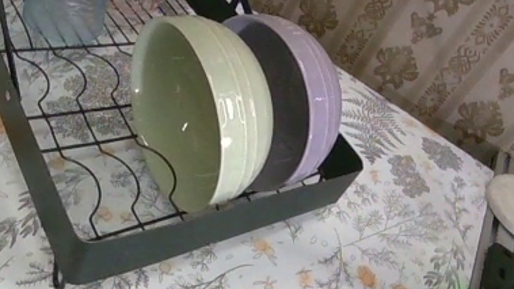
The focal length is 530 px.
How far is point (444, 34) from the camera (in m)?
0.731
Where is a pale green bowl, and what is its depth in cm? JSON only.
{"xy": [217, 76], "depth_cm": 35.8}
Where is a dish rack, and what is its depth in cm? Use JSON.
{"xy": [109, 223], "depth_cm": 42.8}
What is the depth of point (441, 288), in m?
0.513
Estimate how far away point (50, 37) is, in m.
0.535
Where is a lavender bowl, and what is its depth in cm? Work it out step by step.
Position in the image: (299, 69)
Opposite edges: (276, 16), (301, 180)
Size in pixels = √((301 − 276)² + (180 − 16)²) = 166 px
Actual size ≈ 13.2 cm
Depth = focal length × actual size ÷ size in pixels = 530 × 13.2 ÷ 166 = 42.1 cm
